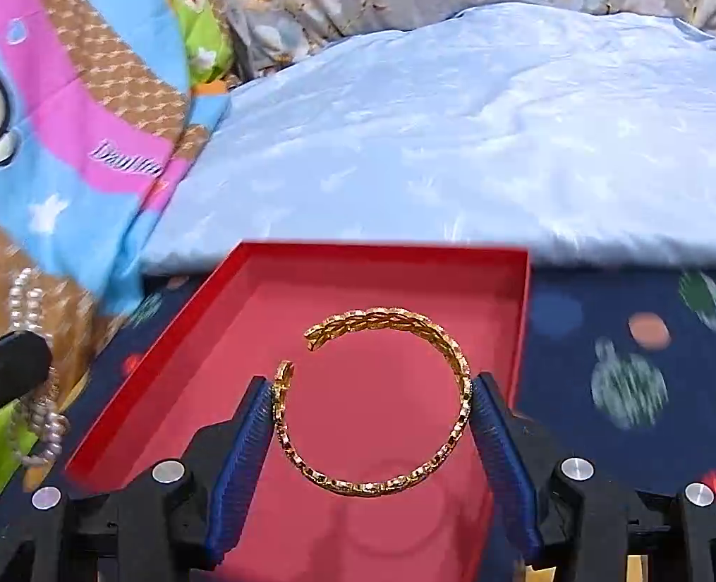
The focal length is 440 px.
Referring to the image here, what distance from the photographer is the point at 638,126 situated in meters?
0.411

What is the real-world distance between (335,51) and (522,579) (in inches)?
39.13

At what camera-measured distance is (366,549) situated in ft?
0.653

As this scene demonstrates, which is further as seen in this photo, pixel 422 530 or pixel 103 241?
pixel 103 241

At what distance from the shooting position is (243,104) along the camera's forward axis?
0.759 m

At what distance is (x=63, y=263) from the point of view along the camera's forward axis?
399 mm

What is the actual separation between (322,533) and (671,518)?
0.193 meters

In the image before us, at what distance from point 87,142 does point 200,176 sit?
183 mm

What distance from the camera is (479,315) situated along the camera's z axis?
0.303 meters

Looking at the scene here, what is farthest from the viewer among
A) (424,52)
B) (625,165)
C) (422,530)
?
(424,52)

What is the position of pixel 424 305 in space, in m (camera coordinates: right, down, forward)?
(0.049, 0.011, 0.324)

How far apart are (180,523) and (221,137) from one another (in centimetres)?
67.1

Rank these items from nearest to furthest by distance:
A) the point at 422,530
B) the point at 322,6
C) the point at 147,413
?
the point at 422,530
the point at 147,413
the point at 322,6

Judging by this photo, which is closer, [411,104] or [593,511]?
[593,511]

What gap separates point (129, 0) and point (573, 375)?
2.706 feet

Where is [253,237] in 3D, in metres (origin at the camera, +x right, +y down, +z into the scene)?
(-0.095, -0.049, 0.391)

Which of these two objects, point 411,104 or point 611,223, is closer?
point 611,223

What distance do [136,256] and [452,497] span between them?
1.273 ft

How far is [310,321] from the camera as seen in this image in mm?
347

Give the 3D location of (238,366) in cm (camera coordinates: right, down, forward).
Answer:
(-9.2, 5.8, 32.4)

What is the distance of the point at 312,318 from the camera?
0.349 m

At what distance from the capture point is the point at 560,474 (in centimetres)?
7.1

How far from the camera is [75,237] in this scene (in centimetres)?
41.3
